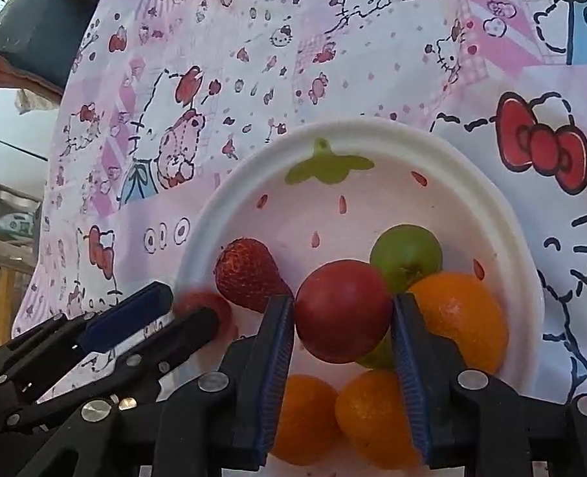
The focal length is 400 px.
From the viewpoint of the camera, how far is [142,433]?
72 millimetres

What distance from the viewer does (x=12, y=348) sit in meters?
0.170

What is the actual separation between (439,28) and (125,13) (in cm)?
36.6

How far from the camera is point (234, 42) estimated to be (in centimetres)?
28.3

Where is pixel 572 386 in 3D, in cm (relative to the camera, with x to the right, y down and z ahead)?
(10.1, 5.8, 11.4)

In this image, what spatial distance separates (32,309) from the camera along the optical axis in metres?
0.382

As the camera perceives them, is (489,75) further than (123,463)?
Yes

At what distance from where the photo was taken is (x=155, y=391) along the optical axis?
0.477 feet

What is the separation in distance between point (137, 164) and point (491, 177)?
0.844 ft

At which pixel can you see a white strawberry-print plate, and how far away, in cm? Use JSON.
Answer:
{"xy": [492, 189], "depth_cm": 13.6}

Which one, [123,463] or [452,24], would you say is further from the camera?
[452,24]

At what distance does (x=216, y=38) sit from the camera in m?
0.301

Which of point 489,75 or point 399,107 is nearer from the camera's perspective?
point 489,75

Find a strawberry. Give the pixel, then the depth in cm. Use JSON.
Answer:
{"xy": [246, 274], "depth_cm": 20.3}

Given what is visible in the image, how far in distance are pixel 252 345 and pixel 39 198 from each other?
2.625 m

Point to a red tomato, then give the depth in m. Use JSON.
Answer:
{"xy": [343, 319], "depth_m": 0.114}

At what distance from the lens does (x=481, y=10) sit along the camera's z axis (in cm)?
15.4

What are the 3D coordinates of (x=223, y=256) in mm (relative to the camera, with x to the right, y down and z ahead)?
(-37, 10, 209)

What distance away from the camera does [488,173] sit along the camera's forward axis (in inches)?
5.83

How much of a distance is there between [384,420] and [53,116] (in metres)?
2.813
